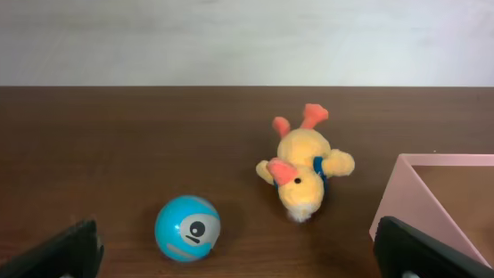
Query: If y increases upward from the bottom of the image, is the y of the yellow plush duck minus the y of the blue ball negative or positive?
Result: positive
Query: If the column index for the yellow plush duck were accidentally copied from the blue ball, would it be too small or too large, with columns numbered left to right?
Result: too small
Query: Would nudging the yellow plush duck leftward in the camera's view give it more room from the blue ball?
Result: no
